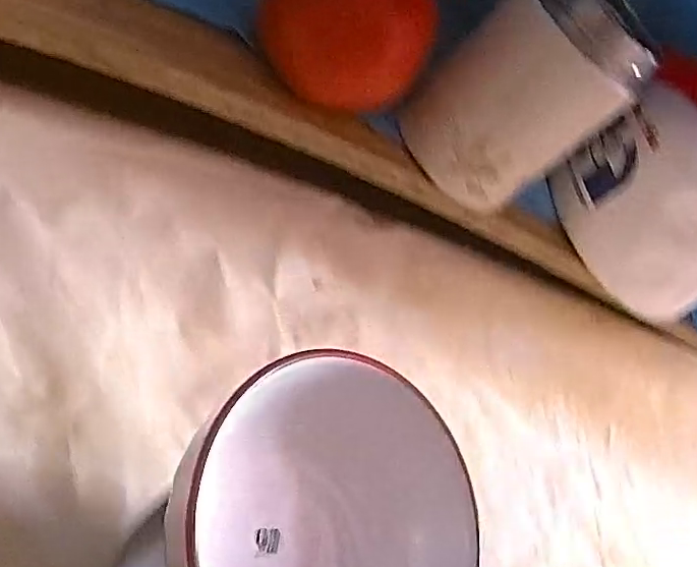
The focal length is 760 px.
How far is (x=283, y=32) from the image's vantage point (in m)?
0.289

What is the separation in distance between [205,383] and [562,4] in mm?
206

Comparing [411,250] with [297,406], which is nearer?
[297,406]

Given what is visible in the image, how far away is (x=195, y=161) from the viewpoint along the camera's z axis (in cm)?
33.3

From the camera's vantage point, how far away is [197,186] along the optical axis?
331mm

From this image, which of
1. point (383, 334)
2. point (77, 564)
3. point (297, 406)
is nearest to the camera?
point (297, 406)

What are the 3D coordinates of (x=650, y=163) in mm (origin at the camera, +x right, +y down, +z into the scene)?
(146, -62, 345)

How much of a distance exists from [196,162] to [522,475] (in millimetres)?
217

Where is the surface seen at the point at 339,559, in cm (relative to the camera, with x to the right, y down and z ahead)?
(-0.1, 7.0, 18.5)

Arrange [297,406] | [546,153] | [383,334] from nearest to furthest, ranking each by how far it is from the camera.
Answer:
[297,406], [546,153], [383,334]

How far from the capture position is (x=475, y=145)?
0.320 metres

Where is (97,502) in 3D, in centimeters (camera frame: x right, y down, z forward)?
(-7.9, 6.9, 22.5)

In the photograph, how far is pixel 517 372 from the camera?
405 millimetres

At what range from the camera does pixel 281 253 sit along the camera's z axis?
345 mm

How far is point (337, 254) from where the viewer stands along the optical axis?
36.4cm

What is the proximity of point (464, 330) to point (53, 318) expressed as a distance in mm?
216

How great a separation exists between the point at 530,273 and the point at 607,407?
95 millimetres

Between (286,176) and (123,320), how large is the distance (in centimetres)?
11.8

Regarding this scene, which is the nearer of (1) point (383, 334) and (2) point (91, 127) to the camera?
(2) point (91, 127)

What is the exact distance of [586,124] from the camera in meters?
0.309

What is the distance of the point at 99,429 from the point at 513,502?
0.674ft

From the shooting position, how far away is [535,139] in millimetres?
314

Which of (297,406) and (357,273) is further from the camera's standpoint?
(357,273)
